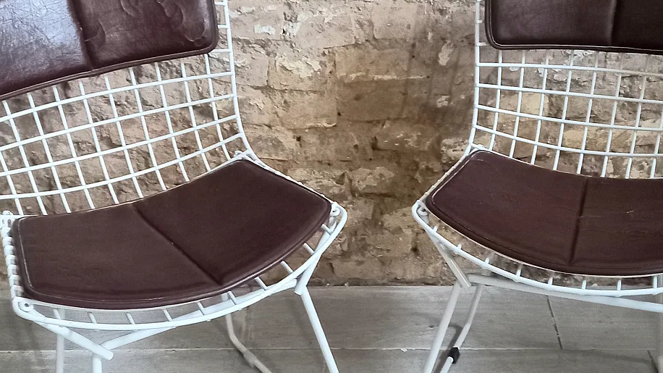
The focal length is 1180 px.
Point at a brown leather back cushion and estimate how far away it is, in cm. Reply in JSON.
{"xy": [74, 27], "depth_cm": 162.4}
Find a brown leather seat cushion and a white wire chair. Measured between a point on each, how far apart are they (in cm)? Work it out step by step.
Brown leather seat cushion: pixel (167, 242), depth ≈ 156.9 cm
White wire chair: pixel (111, 172), depth ≈ 197.0 cm
Difference across the image ≈ 19.5 cm
Depth difference = 197.0 - 156.9 = 40.1 cm
Total distance = sqrt(difference across the image^2 + depth difference^2) = sqrt(19.5^2 + 40.1^2) = 44.6 cm
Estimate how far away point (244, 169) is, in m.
1.69
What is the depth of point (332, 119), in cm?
192.6
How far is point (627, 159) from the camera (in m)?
1.95
